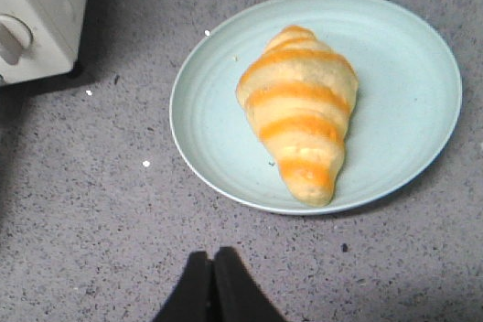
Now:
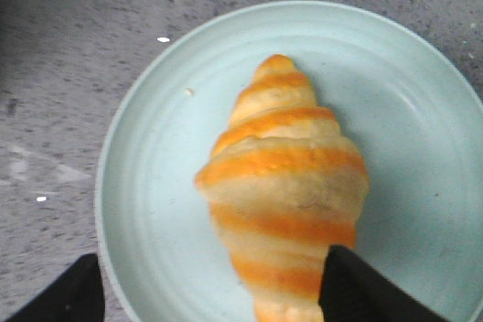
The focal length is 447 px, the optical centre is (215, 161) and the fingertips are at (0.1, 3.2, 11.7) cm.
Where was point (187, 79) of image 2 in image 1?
[233, 49]
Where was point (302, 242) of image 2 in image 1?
[307, 99]
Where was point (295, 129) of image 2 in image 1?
[302, 44]
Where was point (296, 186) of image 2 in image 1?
[301, 66]
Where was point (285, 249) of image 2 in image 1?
[295, 105]
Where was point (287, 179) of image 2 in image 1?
[295, 62]
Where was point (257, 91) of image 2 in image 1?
[278, 36]
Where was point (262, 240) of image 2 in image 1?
[279, 101]
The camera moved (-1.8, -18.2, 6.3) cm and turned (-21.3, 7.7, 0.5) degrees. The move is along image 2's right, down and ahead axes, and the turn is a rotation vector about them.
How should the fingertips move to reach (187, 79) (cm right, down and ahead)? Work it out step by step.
Same point in image 1: (233, 49)
Lens distortion: small
With the camera's turn undone = (233, 49) rotated by (21.3, -7.7, -0.5) degrees = (168, -157)
Shift in y = -157 - 79 = -236 px
Pixels from centre = -157 - 161 = -318 px
Depth = (focal length × move down - pixels from centre × move ahead) / shift = (447 × (-18.2) - (-318) × 6.3) / (-236) = (-8135.4 - (-2003.4)) / (-236) = -6132 / (-236) = 26.0 cm
Right of the camera = (x - centre x) × depth / focal length = (187 - 215) × 26.0 / 447 = -1.6 cm
Down from the camera = (y - centre y) × depth / focal length = (79 - 161) × 26.0 / 447 = -4.8 cm
Offset = (right, down, depth) - fingertips = (-1.6, -4.8, 26.0) - (0.1, 3.2, 11.7) = (-1.7, -8.0, 14.3) cm
Is that point where the fingertips would close? no
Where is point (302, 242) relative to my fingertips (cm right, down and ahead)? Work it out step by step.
Same point in image 1: (307, 99)
Lens distortion: small
With the camera's turn undone = (307, 99) rotated by (21.3, -7.7, -0.5) degrees = (252, -86)
Shift in y = -86 - 242 = -328 px
Pixels from centre = -86 - 161 = -247 px
Depth = (focal length × move down - pixels from centre × move ahead) / shift = (447 × (-18.2) - (-247) × 6.3) / (-328) = (-8135.4 - (-1556.1)) / (-328) = -6579.3 / (-328) = 20.1 cm
Right of the camera = (x - centre x) × depth / focal length = (302 - 215) × 20.1 / 447 = 3.9 cm
Down from the camera = (y - centre y) × depth / focal length = (242 - 161) × 20.1 / 447 = 3.6 cm
Offset = (right, down, depth) - fingertips = (3.9, 3.6, 20.1) - (0.1, 3.2, 11.7) = (3.8, 0.4, 8.4) cm
Is that point where the fingertips would close? no
